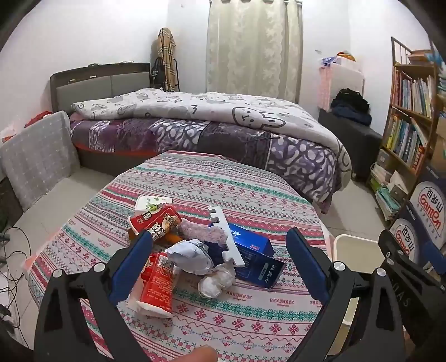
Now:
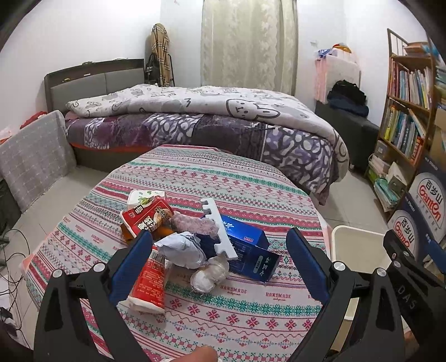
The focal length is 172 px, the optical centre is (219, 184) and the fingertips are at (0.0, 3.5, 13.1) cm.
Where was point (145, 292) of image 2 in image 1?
[154, 297]
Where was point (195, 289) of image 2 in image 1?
[203, 295]
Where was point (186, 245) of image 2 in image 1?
[197, 252]
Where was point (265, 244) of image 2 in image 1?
[270, 252]
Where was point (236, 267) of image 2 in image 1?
[242, 274]
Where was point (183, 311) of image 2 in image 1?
[190, 316]
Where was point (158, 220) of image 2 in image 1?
[166, 227]
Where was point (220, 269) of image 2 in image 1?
[228, 276]
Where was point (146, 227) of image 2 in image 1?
[154, 233]
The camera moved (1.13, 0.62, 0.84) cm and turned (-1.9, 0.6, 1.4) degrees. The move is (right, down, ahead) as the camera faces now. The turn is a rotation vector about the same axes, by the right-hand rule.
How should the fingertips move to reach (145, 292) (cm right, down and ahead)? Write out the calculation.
Same point in image 1: (154, 297)
Lens distortion: too large to triangulate
Estimated depth ≈ 17.3 cm
Right of the camera ≈ -9.5 cm
Down from the camera ≈ 13.8 cm
From the fingertips = (right, down, depth) - fingertips = (-9.5, 13.8, 17.3) - (0.0, 3.5, 13.1) = (-9.5, 10.3, 4.2) cm
Would closing now pinch that exact spot? no
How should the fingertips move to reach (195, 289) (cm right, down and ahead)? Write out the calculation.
Same point in image 1: (203, 295)
Lens distortion: too large to triangulate
Estimated depth ≈ 20.5 cm
Right of the camera ≈ -3.3 cm
Down from the camera ≈ 14.6 cm
From the fingertips = (right, down, depth) - fingertips = (-3.3, 14.6, 20.5) - (0.0, 3.5, 13.1) = (-3.3, 11.1, 7.4) cm
Would closing now pinch that exact spot? no
